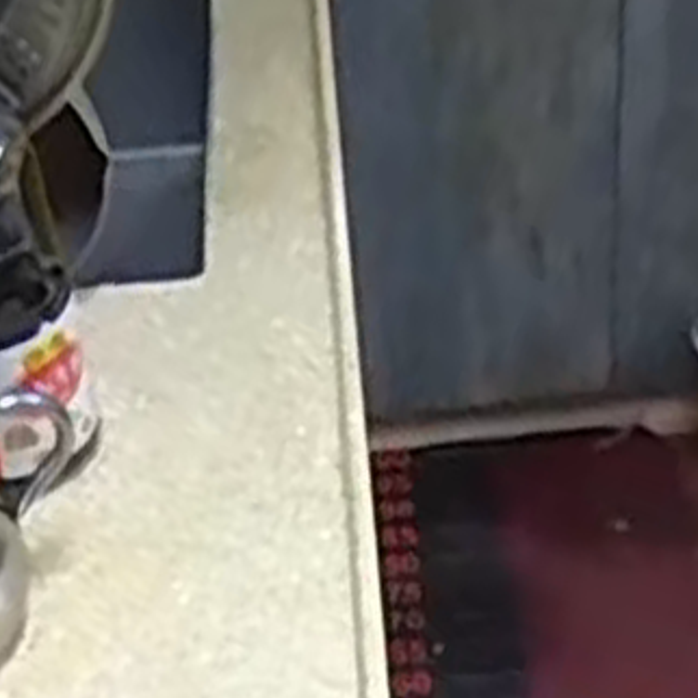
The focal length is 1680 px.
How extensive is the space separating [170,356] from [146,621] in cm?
25.7

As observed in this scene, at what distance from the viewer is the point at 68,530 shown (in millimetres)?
1037

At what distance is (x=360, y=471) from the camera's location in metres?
1.041

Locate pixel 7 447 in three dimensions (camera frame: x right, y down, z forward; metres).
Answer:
(-0.210, 0.061, 1.031)

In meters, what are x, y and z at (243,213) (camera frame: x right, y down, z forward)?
(-0.079, -0.101, 1.262)

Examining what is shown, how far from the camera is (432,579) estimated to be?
83.10 inches

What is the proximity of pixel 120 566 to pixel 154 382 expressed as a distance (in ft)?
0.585

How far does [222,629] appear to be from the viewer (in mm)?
959

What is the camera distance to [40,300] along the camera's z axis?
1010mm

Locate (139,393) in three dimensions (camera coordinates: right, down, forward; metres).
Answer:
(-0.140, 0.030, 1.126)

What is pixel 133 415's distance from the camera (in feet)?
3.636

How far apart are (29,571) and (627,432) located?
4.271ft

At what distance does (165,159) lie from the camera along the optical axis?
183.3 cm

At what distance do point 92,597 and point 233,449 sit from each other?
15.6 cm

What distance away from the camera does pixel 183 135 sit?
1.817 m

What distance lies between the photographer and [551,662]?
2054 mm
